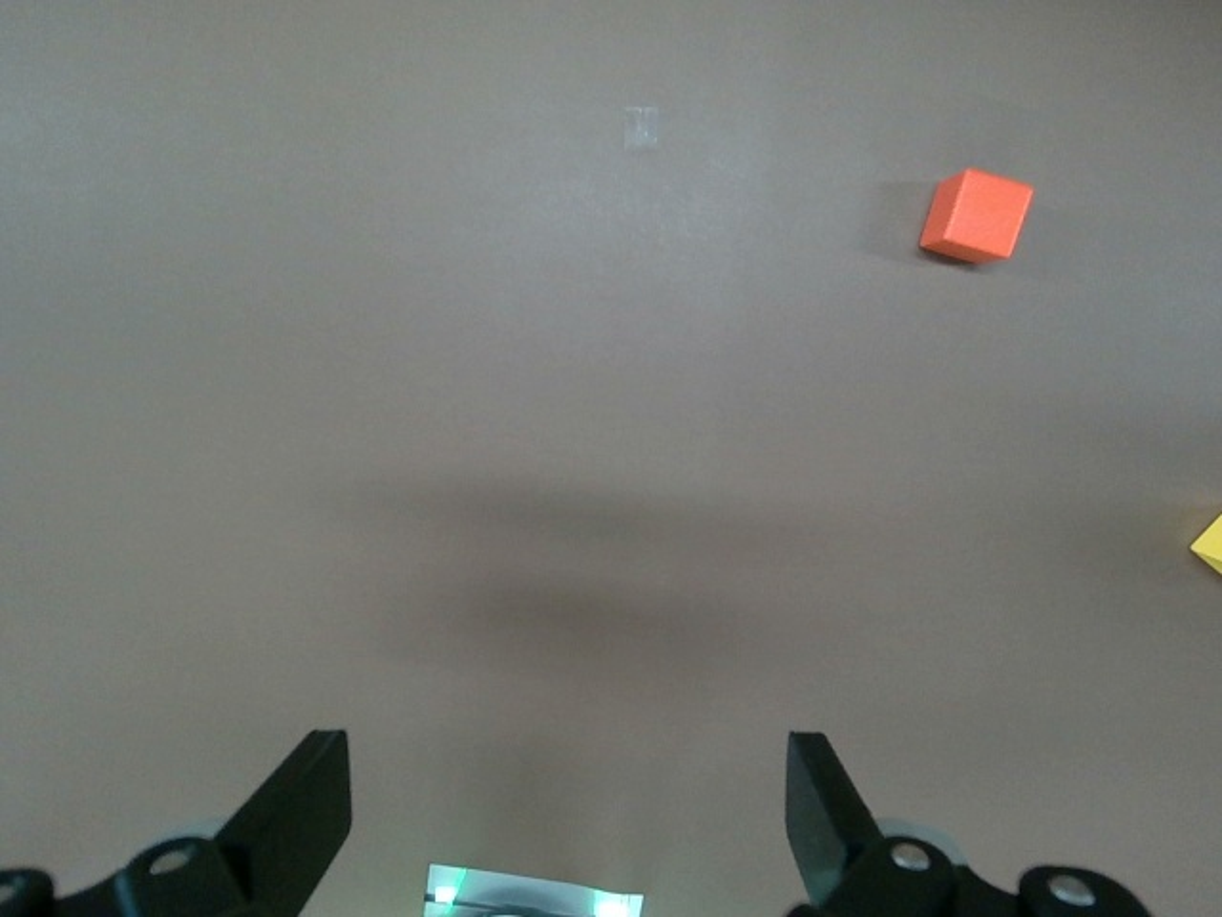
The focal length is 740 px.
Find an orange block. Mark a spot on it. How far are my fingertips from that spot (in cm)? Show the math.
Where the fingertips would meet: at (570, 746), depth ~ 16.4 cm
Orange block: at (978, 211), depth ~ 50.4 cm
Ahead = object depth - fingertip depth = 50.4 - 16.4 = 34.0 cm
Right of the fingertips ~ 25.8 cm
Down from the fingertips ~ -23.7 cm
Total distance = sqrt(ahead**2 + right**2 + down**2) = sqrt(34.0**2 + 25.8**2 + (-23.7)**2) = 48.8 cm
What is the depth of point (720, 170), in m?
0.545
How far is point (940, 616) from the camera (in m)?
0.610
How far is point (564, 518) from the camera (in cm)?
60.0
